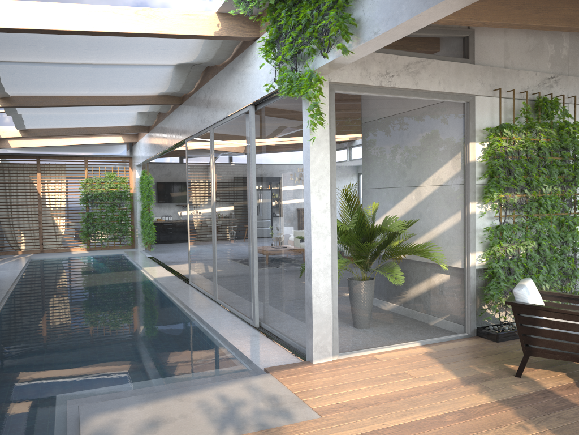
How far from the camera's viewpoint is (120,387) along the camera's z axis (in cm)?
445

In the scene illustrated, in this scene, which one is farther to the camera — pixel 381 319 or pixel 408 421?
pixel 381 319

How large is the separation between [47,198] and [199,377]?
13440mm

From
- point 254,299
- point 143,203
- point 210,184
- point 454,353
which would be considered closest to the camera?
point 454,353

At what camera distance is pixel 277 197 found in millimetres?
5654

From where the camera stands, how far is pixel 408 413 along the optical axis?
361cm

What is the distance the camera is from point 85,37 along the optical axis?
5.70 m

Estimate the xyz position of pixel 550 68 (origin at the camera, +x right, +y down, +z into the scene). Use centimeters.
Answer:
(310, -176, 595)

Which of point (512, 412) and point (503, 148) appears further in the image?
point (503, 148)

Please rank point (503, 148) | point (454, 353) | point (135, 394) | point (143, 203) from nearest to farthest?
point (135, 394) < point (454, 353) < point (503, 148) < point (143, 203)

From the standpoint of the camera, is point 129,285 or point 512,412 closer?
point 512,412

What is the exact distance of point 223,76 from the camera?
7.05m

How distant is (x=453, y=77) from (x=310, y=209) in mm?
2183

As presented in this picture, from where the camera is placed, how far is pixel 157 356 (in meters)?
5.32

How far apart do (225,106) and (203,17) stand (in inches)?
64.5

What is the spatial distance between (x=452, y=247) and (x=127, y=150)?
542 inches

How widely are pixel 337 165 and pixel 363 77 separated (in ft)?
2.90

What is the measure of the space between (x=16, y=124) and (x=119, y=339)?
7477mm

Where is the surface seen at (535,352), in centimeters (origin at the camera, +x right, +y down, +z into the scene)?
(206, 113, 421)

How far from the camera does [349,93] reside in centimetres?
487

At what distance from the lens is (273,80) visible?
4875 mm

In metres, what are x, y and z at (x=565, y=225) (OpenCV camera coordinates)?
(3.22, 0.09, 5.85)

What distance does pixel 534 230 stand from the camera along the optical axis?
5.92 metres
